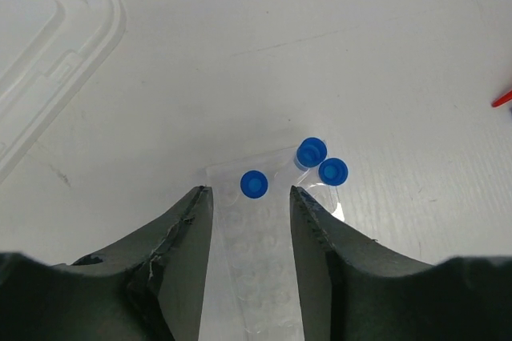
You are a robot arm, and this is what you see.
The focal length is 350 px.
Cropping steadily from the right border, which object starts losing pixels first: the white plastic lid located at (30, 4) or the blue cap located at (255, 181)?
Answer: The blue cap
Suppose the white plastic lid located at (30, 4) slid a tiny bit left within the picture. Would its on-screen distance from the blue cap located at (255, 181) grow?
Answer: Yes
With +z pointing forward from the camera, does the white plastic lid located at (30, 4) have the lesser z coordinate compared with the blue cap located at (255, 181)?
Answer: No
To get the blue cap located at (255, 181) sharp after focusing on the white plastic lid located at (30, 4), would the focus have to move farther out?
Answer: No
